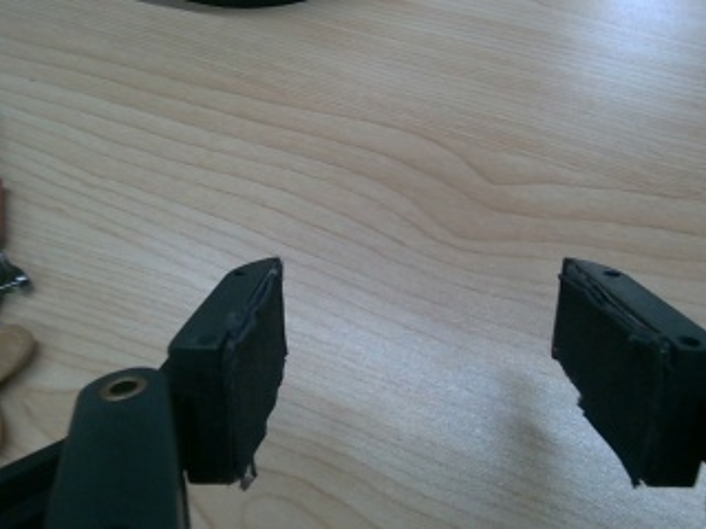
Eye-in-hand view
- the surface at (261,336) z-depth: 8.2 centimetres.
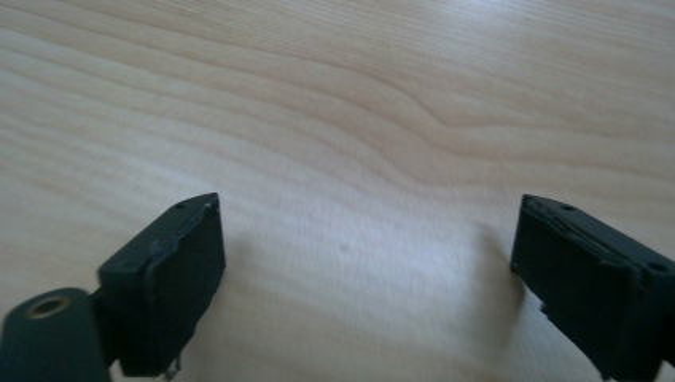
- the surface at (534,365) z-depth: 9.2 centimetres.
